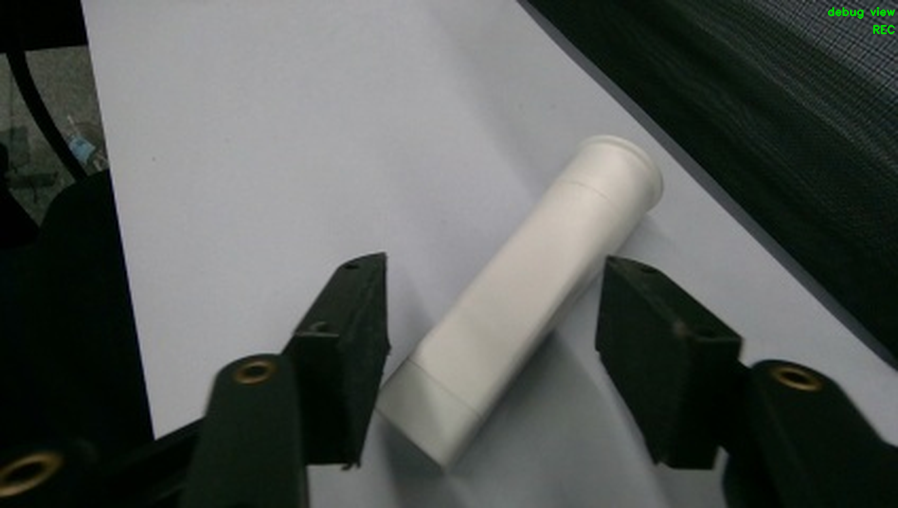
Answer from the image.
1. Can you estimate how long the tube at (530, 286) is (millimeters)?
88 millimetres.
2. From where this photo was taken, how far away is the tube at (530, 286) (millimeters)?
I'd estimate 103 millimetres.
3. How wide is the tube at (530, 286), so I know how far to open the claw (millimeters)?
Around 19 millimetres, I'd say.
